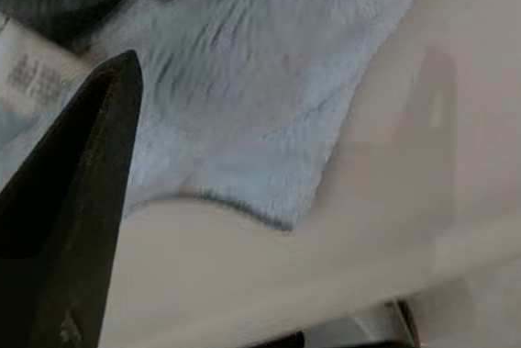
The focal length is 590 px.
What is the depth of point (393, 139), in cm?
19.3
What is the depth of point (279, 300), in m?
0.213
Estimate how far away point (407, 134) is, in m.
0.191
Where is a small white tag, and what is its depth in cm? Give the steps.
Location: (25, 74)
Edges: (8, 107), (49, 41)
Size in the image = sqrt((49 - 8)^2 + (107 - 41)^2) = 78 px
Physical size: about 2.1 cm
Depth = focal length * physical size / size in the image = 590 * 2.1 / 78 = 15.9 cm
